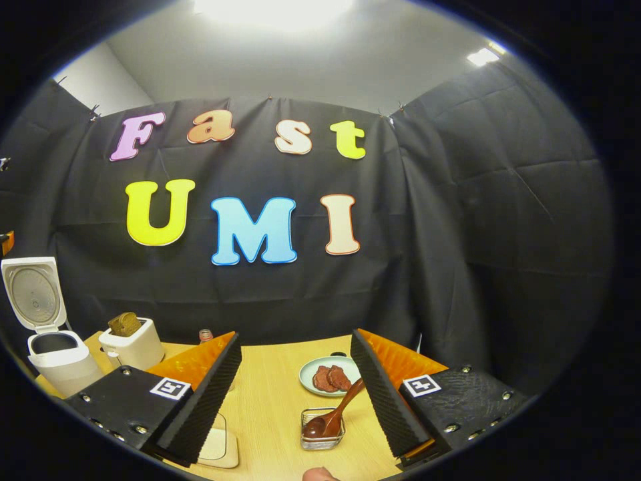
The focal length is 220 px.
Compared with the table at pixel (272, 394), the plate at pixel (308, 376) is farther from the lens by 8.6 cm.
Checking the point at (471, 190) against the toaster at pixel (135, 345), the one with less depth is the toaster at pixel (135, 345).
From the viewpoint of this photo, the point at (325, 240) is 92.7 cm away.
The distance between the lens and the point at (127, 190) is 61.6 cm.
The z-distance from the camera to the point at (139, 210) is 64.9 cm.
